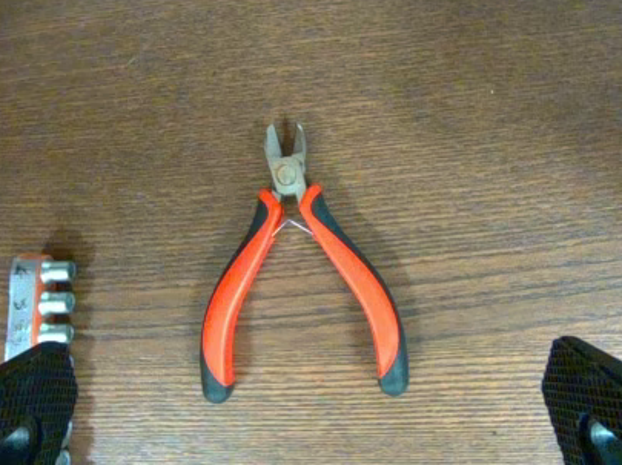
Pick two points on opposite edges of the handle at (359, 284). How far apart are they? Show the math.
Physical size ≈ 8.0 cm
Edge pixels: (314, 184), (406, 387)
Size in the image = √((406 − 314)² + (387 − 184)²) = 223 px
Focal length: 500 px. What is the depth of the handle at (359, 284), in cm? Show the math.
Depth = focal length × physical size ÷ size in the image = 500 × 8.0 ÷ 223 = 17.9 cm
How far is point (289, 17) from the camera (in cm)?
21.3
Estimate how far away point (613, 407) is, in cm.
7.5
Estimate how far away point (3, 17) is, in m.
0.23
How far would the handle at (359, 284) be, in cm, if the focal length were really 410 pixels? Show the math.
Depth = focal length × physical size ÷ size in the image = 410 × 8.0 ÷ 223 = 14.7 cm
